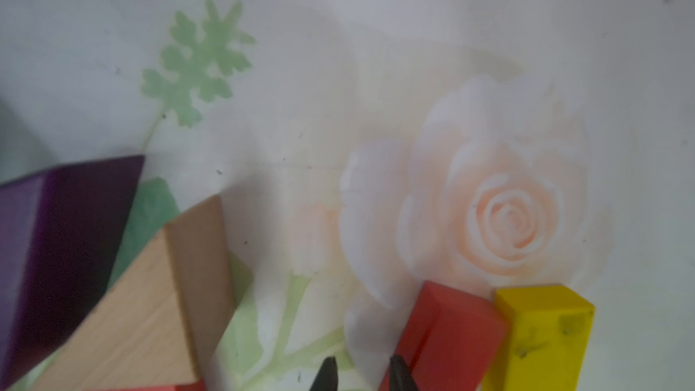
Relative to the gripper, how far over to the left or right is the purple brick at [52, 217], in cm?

Just about 7.3 centimetres left.

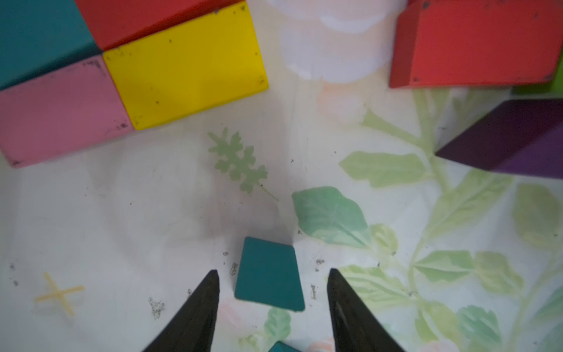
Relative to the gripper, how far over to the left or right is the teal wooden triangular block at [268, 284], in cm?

Just about 0.3 centimetres left.

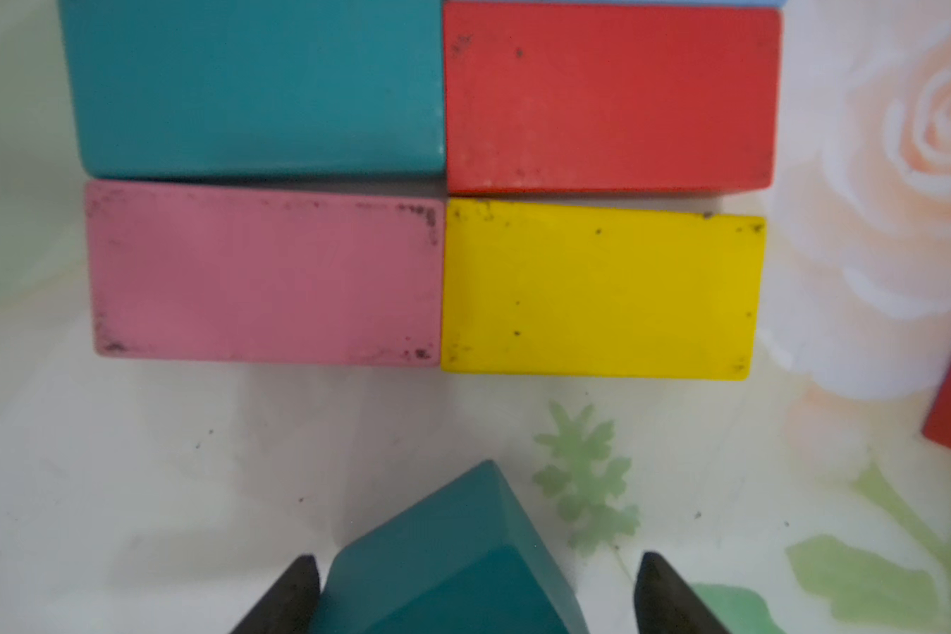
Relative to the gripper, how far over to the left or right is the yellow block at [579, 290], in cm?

Just about 1.8 centimetres right.

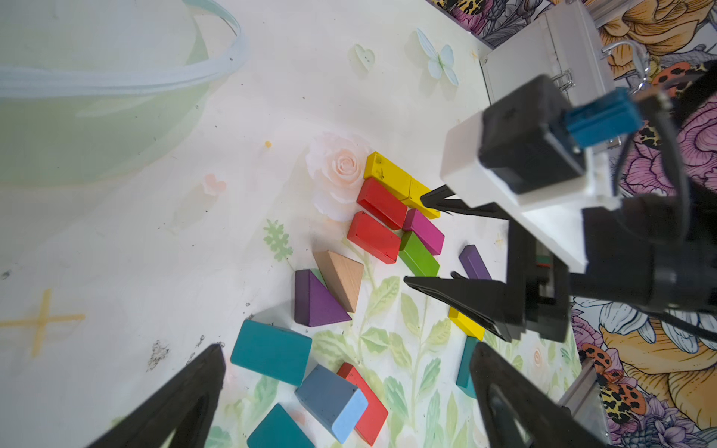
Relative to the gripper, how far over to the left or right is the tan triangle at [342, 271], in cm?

Just about 0.8 centimetres left.

